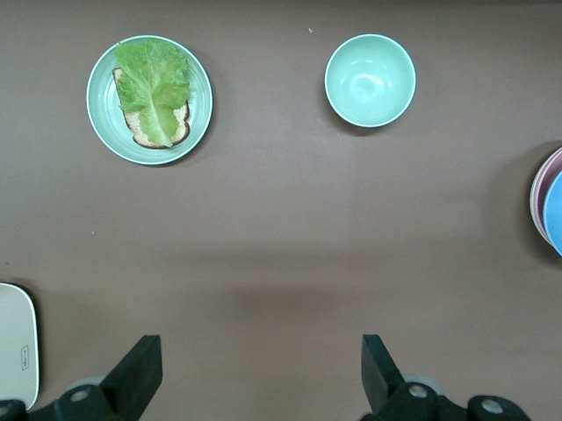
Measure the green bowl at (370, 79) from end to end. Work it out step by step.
Physical size: about 13.7 cm
Endpoints: (370, 34), (370, 126)
Size in pixels = 126 - 34 = 92 px
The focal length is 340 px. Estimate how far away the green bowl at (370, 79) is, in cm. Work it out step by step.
Distance = focal length * physical size / size in pixels = 340 * 13.7 / 92 = 50.6 cm
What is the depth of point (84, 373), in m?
0.60
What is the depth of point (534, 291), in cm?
57.9
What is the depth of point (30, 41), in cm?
55.4
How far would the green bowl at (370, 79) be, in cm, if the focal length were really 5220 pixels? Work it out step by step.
Distance = focal length * physical size / size in pixels = 5220 * 13.7 / 92 = 777.3 cm
